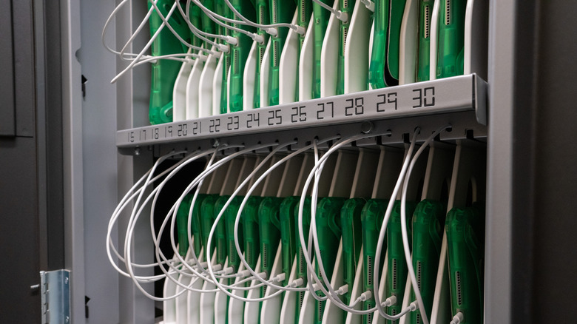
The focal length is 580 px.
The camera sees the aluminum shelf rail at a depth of 76.0 cm.
